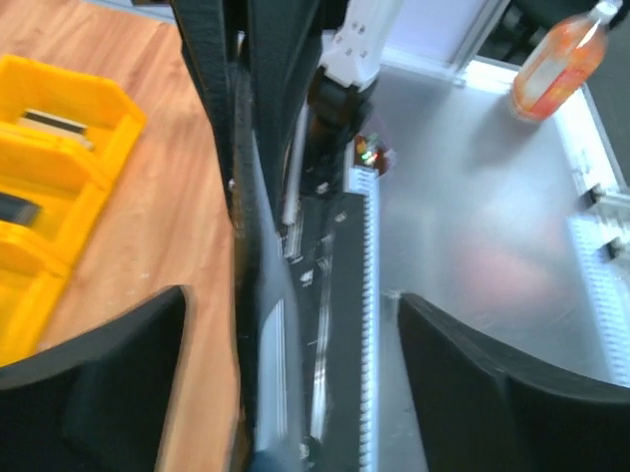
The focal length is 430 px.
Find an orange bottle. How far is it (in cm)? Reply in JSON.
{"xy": [564, 60], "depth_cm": 71.1}
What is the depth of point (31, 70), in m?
0.542
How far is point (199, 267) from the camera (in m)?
0.530
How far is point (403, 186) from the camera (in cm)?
66.9
